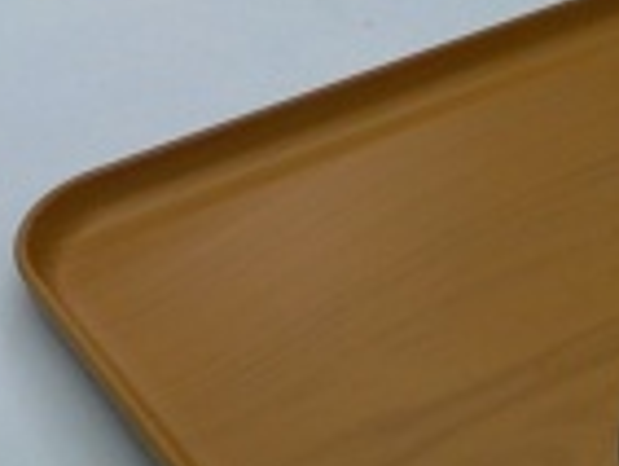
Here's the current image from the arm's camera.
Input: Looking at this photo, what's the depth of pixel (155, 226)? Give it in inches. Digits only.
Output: 9.9
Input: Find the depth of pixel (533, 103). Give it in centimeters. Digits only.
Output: 30.4
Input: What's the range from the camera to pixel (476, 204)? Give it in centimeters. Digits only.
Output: 26.0
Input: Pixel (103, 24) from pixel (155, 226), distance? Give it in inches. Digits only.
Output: 5.8
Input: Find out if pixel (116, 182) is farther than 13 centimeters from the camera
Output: Yes.
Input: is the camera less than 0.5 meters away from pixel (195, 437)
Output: Yes.
